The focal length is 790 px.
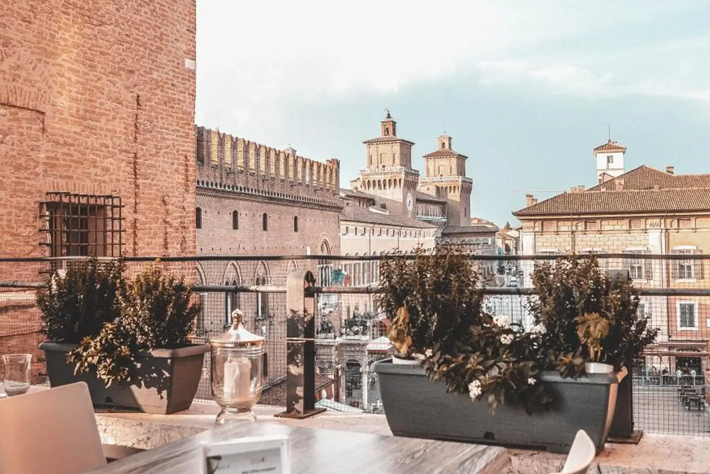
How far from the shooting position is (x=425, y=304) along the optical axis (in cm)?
267

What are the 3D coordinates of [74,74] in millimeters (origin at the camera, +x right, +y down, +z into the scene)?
(-3207, -1850, 8802)

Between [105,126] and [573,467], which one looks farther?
[105,126]

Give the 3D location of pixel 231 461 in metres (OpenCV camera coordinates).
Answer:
(-0.26, 0.47, 1.66)

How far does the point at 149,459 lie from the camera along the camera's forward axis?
2.07 metres

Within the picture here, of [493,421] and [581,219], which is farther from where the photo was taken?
[581,219]

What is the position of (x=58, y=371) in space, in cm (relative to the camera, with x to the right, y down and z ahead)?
(-127, 57, 335)

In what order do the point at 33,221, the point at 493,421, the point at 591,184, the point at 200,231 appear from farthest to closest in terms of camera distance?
1. the point at 591,184
2. the point at 200,231
3. the point at 33,221
4. the point at 493,421

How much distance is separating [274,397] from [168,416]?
15.0m

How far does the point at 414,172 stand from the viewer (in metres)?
56.7

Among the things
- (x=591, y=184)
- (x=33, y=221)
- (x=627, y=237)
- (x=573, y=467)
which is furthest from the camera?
(x=591, y=184)

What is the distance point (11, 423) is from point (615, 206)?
34.3 meters

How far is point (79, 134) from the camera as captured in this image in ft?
29.0

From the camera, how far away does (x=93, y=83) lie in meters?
9.05

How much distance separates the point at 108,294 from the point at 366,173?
5459cm

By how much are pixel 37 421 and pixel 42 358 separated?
5.90 meters

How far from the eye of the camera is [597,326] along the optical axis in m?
2.44

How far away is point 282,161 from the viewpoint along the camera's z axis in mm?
25872

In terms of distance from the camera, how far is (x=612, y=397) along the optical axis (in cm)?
241

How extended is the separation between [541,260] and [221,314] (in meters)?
14.9

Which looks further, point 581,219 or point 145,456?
point 581,219

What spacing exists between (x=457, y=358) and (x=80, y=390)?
3.92 feet

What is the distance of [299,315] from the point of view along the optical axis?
323 centimetres
